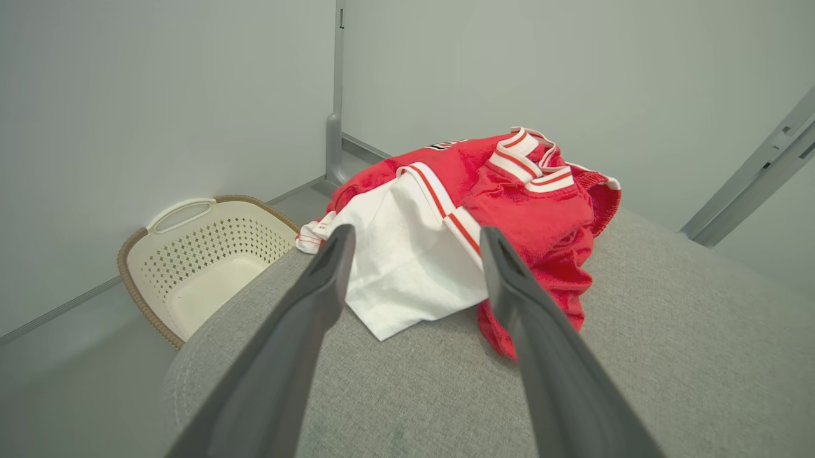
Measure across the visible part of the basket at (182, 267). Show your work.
Real span ≈ 27.2 cm
Edge pixels: (138, 307), (258, 200)
Span in pixels = √((258 − 138)² + (307 − 200)²) = 161 px
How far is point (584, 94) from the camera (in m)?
0.63
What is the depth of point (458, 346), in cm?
22.7
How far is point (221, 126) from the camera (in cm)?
52.5
